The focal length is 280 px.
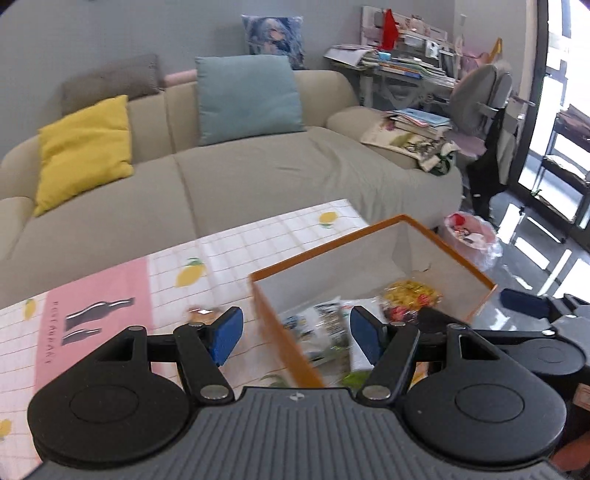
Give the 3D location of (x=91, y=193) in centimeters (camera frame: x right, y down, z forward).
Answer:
(-70.3, -18.4, 73.2)

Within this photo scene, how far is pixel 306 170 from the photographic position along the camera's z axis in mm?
802

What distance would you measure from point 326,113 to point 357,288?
1.100 meters

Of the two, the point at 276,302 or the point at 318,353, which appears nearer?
the point at 318,353

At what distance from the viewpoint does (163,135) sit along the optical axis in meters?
1.005

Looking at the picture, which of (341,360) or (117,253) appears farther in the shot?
(117,253)

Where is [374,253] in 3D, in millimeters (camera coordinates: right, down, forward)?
(138, 10, 475)

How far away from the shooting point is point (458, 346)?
74 mm

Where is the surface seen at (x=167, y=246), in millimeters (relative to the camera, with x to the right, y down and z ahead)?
(-293, -2, 572)

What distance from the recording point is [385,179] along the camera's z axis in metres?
0.828

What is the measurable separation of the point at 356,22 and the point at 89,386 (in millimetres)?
1848

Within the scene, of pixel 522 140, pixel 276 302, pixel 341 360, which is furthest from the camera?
pixel 522 140

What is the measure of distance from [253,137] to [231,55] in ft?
1.754

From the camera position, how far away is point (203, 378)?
0.216 feet

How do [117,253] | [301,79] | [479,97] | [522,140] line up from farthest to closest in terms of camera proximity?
[522,140] > [301,79] > [479,97] > [117,253]

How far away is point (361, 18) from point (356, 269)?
1620 millimetres

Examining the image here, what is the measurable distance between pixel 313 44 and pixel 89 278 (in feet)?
4.955

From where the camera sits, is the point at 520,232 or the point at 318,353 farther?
the point at 520,232

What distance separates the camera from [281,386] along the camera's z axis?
0.337 metres

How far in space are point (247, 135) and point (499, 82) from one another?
3.868 feet

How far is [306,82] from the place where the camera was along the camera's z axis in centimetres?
118.6

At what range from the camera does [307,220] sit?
2.062 feet

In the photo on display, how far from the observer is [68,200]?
0.715 m
